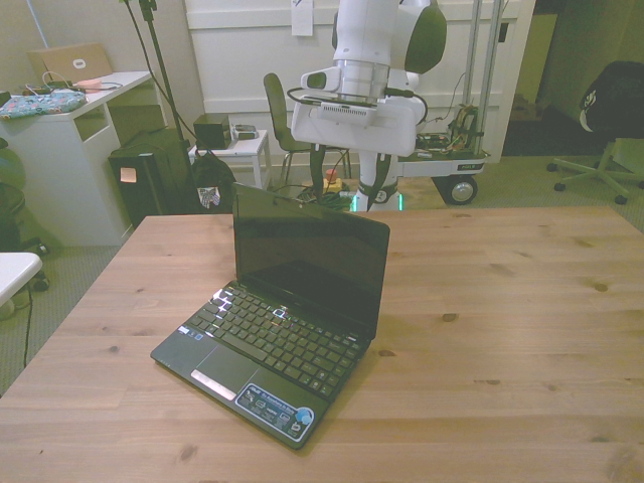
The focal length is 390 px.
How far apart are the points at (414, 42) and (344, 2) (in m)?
0.130
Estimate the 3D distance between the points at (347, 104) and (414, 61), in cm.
14.3
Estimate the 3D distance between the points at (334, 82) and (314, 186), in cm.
16.7
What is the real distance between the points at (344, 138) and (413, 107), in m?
0.110
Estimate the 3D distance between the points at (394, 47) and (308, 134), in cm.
18.9
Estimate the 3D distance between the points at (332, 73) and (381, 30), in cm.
8.6
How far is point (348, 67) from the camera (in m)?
0.550
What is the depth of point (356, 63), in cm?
54.5
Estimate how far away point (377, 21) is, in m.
0.526
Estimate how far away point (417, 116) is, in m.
0.577
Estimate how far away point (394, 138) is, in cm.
58.4
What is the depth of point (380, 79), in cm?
55.9
